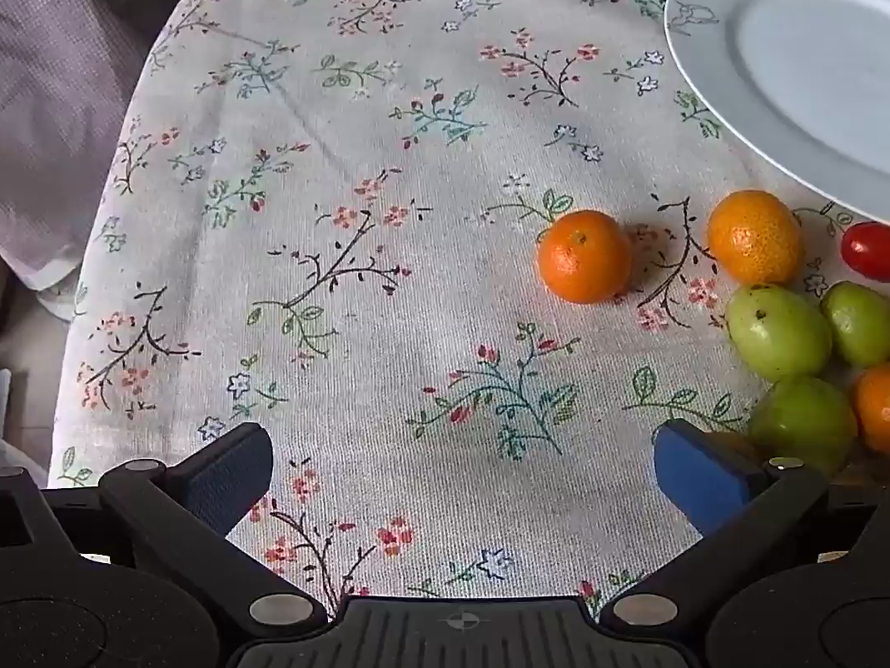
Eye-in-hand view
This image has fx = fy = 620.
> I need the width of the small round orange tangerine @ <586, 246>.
30 millimeters
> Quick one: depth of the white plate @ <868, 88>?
231 millimeters
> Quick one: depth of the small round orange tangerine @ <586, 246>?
186 millimeters
